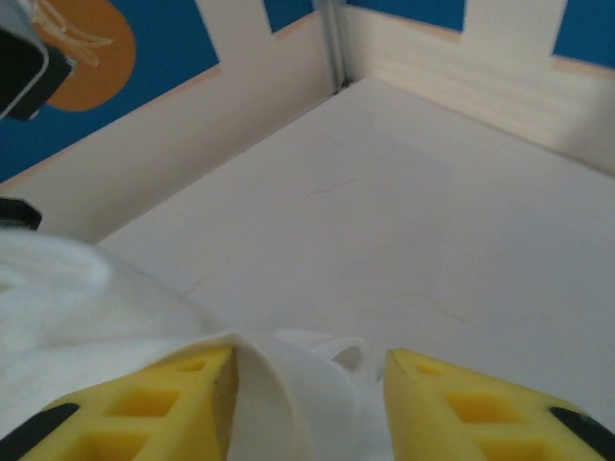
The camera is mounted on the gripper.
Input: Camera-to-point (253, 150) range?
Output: roughly 66.7 cm
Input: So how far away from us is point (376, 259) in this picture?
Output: roughly 46.5 cm
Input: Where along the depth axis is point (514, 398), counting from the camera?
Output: roughly 6.7 cm
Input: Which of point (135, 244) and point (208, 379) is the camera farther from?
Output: point (135, 244)
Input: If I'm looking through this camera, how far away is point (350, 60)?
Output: roughly 75.4 cm
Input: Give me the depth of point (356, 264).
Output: roughly 46.7 cm
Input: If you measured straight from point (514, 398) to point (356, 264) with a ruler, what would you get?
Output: roughly 40.1 cm
